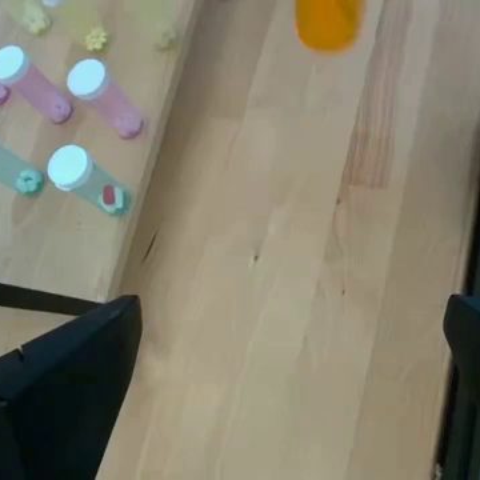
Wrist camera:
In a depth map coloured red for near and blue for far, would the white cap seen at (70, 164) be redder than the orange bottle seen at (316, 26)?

yes

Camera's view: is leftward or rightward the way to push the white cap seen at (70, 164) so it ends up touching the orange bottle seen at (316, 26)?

rightward

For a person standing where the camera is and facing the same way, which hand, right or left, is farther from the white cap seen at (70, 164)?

right

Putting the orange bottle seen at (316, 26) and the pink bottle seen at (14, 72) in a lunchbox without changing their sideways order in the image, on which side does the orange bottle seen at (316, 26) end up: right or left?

right

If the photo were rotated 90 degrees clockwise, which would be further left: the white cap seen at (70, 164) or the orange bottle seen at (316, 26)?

the white cap

